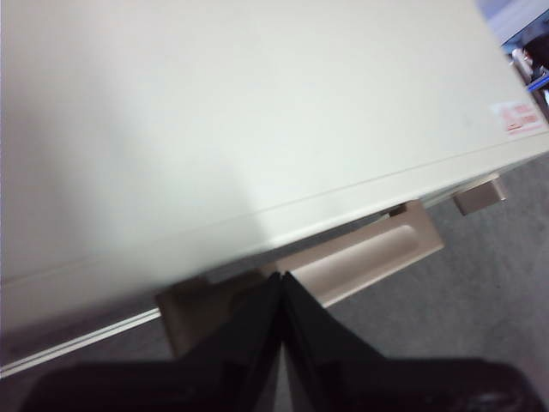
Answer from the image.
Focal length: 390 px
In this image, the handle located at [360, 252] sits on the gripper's right.
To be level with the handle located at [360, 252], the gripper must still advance four centimetres.
